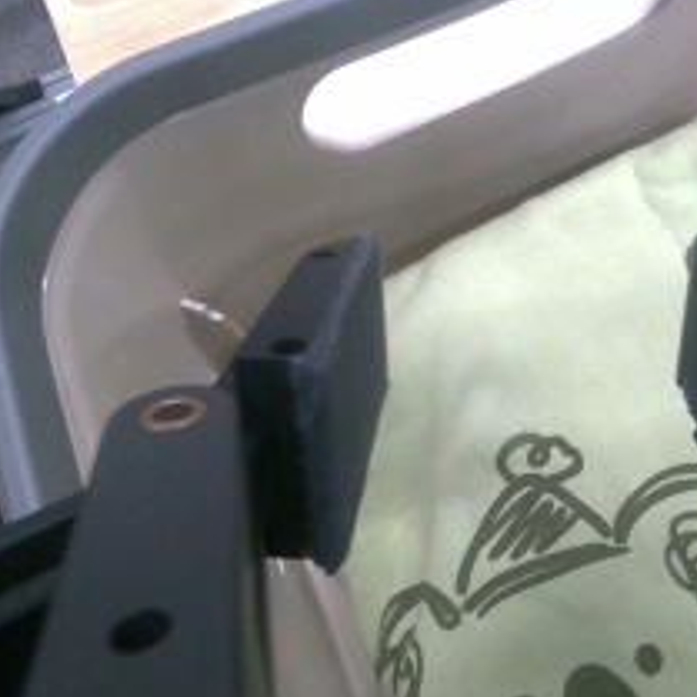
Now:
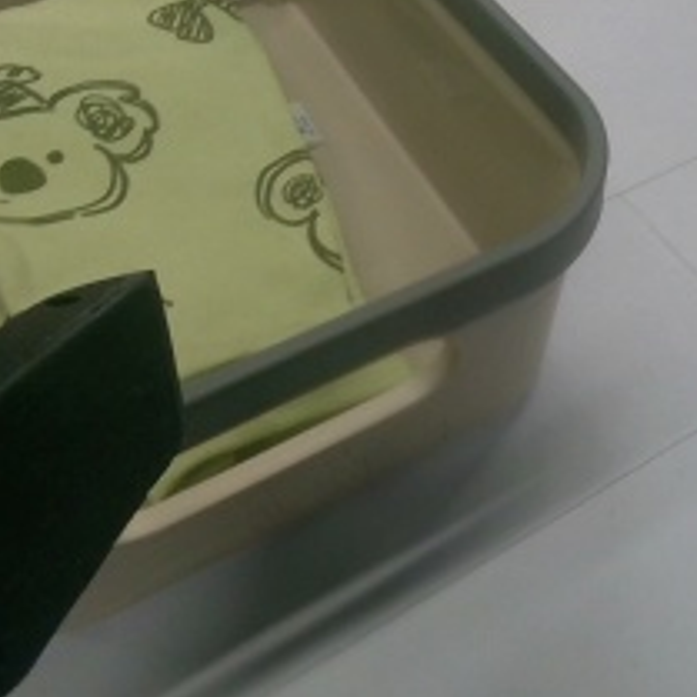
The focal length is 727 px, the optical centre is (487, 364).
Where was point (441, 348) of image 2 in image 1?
out of view
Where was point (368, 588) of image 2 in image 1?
out of view
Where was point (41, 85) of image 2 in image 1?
[588, 483]
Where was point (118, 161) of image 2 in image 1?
out of view
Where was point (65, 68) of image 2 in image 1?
[610, 428]
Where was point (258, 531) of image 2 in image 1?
out of view
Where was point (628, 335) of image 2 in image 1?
out of view
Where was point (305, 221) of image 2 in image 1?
out of view
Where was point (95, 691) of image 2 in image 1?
out of view
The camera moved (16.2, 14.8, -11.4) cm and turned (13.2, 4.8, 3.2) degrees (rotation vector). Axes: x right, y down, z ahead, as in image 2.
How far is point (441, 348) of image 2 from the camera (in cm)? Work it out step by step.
Same point in image 1: out of view, so can't triangulate
Depth by eye ≈ 16.6 cm
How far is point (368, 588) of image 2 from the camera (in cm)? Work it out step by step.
Same point in image 1: out of view, so can't triangulate
Depth by eye ≈ 19.6 cm
